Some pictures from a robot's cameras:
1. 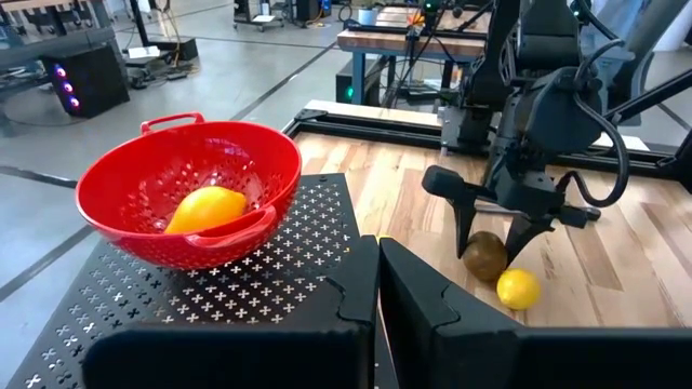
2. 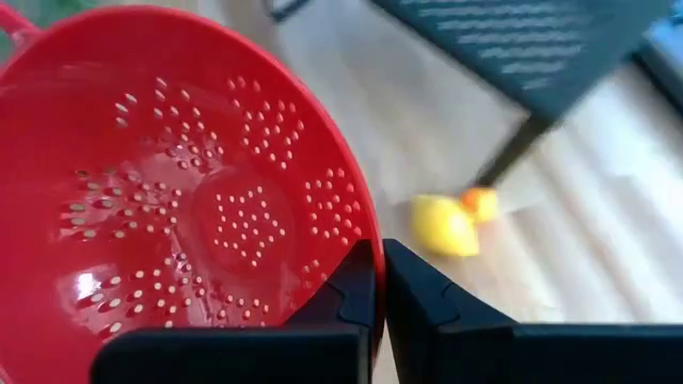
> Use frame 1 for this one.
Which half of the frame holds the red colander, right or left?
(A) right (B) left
B
